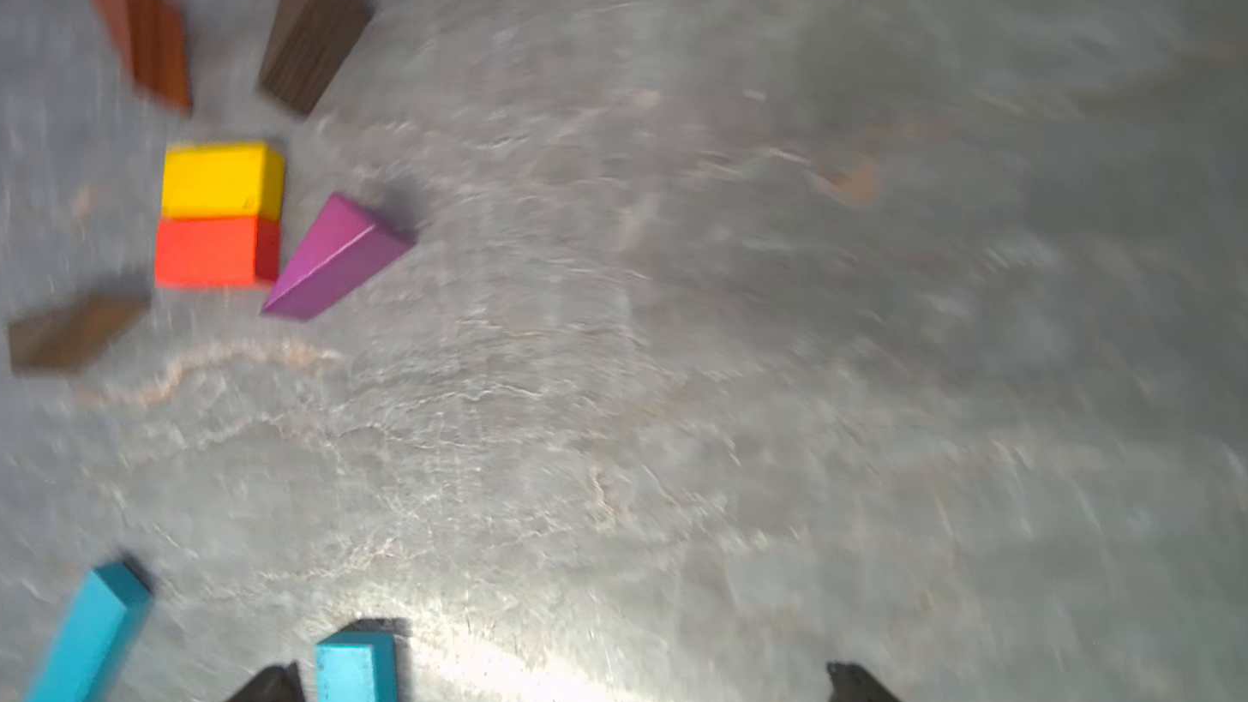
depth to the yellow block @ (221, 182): 26.6 cm
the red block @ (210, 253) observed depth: 26.5 cm
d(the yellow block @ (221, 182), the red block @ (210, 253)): 3.1 cm
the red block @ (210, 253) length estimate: 6.1 cm
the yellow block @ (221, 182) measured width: 3.2 cm
